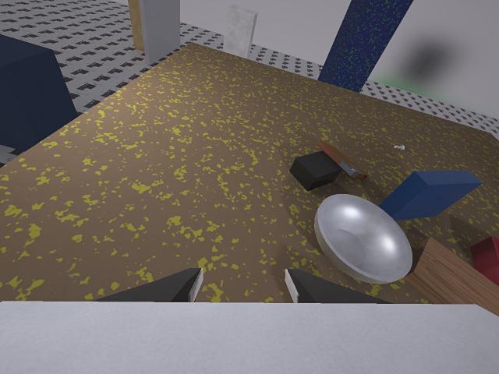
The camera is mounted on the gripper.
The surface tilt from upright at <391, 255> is 36 degrees.
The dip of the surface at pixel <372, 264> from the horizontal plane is 33 degrees.
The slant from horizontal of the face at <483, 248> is 90 degrees.
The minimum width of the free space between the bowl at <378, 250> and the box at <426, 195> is 4.3 cm.
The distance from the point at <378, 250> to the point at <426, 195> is 10.9 cm.
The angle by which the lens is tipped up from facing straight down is 44 degrees.
